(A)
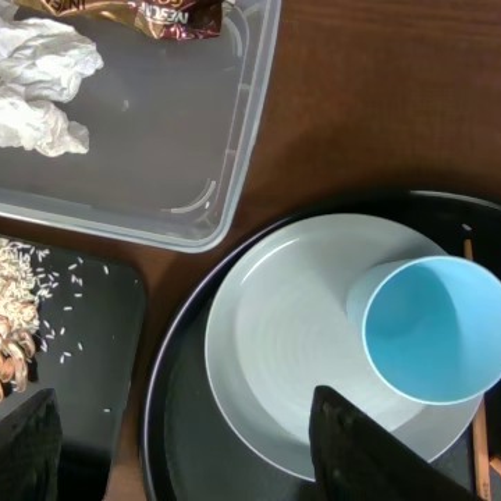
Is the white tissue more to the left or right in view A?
left
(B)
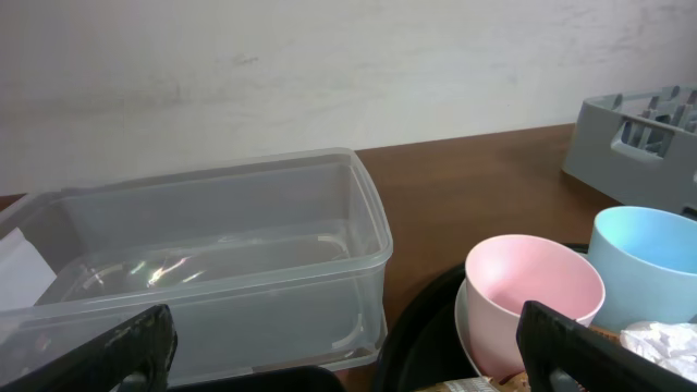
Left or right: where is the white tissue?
right
